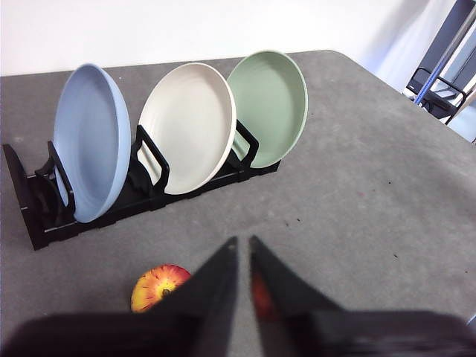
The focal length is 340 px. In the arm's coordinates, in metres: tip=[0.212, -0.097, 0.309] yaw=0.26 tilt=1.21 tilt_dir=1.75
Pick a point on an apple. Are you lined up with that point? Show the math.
Apple: at (158, 286)
Going straight down, the gripper lands: below the image
Gap right in the image: about -0.045 m
Gap up in the image: about 0.122 m
Image right, in the arm's axes = (cos(yaw), sin(yaw)) = (cos(0.26), sin(0.26)) = (0.966, 0.257)
Image up, in the arm's axes = (-sin(yaw), cos(yaw)) = (-0.257, 0.966)
Move = gap right * image right + gap up * image up = -0.045 * (0.966, 0.257) + 0.122 * (-0.257, 0.966) = (-0.075, 0.106) m
Target = tip + move = (0.212, -0.097) + (-0.075, 0.106) = (0.137, 0.009) m
Distance to move = sqrt((-0.075)^2 + 0.106^2) = 0.130 m
Lined up (within 0.02 m)? 0.130 >= 0.02, so no
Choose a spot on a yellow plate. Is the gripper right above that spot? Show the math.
Yellow plate: at (189, 126)
Going straight down, the gripper lands: below the image
Gap right in the image: about -0.047 m
Gap up in the image: about 0.384 m
Image right, in the arm's axes = (cos(yaw), sin(yaw)) = (cos(0.26), sin(0.26)) = (0.966, 0.257)
Image up, in the arm's axes = (-sin(yaw), cos(yaw)) = (-0.257, 0.966)
Move = gap right * image right + gap up * image up = -0.047 * (0.966, 0.257) + 0.384 * (-0.257, 0.966) = (-0.144, 0.359) m
Target = tip + move = (0.212, -0.097) + (-0.144, 0.359) = (0.068, 0.262) m
Distance to move = sqrt((-0.144)^2 + 0.359^2) = 0.387 m
Lined up (within 0.02 m)? 0.387 >= 0.02, so no
